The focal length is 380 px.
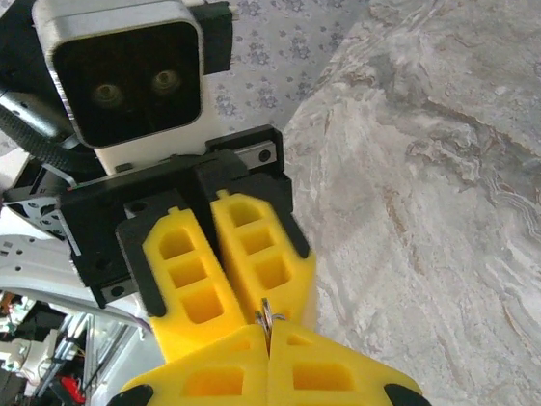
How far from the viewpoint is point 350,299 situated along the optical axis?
420 mm

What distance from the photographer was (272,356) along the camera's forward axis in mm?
73

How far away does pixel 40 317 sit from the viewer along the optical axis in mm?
1173

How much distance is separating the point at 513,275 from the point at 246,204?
27.5 centimetres

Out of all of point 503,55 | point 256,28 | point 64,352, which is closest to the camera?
point 503,55

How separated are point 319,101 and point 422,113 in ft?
0.755

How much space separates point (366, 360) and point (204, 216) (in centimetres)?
8.4

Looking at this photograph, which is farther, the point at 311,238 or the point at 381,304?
the point at 311,238

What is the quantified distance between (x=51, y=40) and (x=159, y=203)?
0.060 meters

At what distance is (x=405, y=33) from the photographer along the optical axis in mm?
547

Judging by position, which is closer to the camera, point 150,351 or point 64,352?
point 150,351

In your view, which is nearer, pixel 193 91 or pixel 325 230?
pixel 193 91

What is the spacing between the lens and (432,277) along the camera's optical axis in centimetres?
35.7

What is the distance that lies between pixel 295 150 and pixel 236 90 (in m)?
0.183

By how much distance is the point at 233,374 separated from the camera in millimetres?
72

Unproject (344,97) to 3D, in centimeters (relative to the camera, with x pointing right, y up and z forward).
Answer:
(11.7, 16.6, 59.7)

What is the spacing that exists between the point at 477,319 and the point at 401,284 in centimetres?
8.0

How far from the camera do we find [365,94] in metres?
0.560

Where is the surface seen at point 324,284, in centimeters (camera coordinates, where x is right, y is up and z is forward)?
(6.6, -9.9, 46.1)

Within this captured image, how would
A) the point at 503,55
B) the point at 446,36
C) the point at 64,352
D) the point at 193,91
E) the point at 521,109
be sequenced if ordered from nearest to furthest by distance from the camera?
1. the point at 193,91
2. the point at 521,109
3. the point at 503,55
4. the point at 446,36
5. the point at 64,352

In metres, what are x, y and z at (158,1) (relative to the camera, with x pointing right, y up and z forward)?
(-0.029, 0.052, 0.095)

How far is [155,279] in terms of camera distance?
0.366 feet

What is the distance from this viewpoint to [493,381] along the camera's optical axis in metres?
0.284
